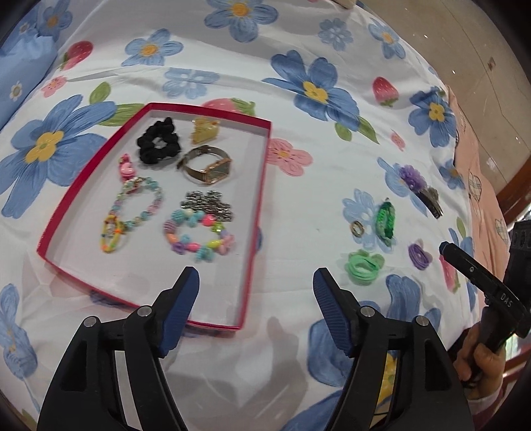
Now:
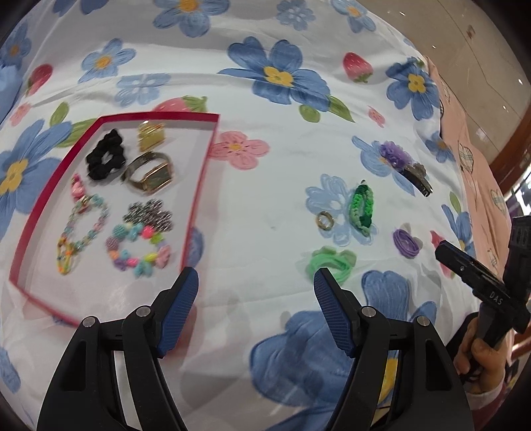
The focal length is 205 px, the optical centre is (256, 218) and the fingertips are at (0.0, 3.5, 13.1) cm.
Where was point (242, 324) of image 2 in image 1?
[294, 310]
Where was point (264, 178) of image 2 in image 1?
[309, 186]
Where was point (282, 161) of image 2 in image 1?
[323, 173]
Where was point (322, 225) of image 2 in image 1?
[355, 232]
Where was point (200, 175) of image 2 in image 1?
[261, 176]
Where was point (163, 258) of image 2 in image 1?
[226, 246]
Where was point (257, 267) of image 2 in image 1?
[306, 261]
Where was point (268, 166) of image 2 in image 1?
[312, 176]
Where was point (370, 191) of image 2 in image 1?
[393, 208]
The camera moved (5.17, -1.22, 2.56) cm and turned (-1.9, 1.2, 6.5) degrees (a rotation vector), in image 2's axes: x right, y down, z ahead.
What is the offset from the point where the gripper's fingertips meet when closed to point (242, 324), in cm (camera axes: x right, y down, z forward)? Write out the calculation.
Match in image 1: (294, 310)
Lens distortion: too large to triangulate
Depth ≈ 14.9 cm
Right of the camera ≈ -1.1 cm
Down from the camera ≈ 8.6 cm
Offset = (right, down, depth) - fingertips = (-1.1, 8.6, 14.9) - (0.0, 3.5, 13.1) = (-1.1, 5.1, 1.8) cm
Between the fingers? no
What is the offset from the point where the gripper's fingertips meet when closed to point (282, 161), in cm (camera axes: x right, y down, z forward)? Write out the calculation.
Match in image 1: (323, 173)
Lens distortion: too large to triangulate
Depth ≈ 26.8 cm
Right of the camera ≈ 3.5 cm
Down from the camera ≈ -7.7 cm
Offset = (right, down, depth) - fingertips = (3.5, -7.7, 26.8) - (0.0, 3.5, 13.1) = (3.5, -11.2, 13.7) cm
Between the fingers? no
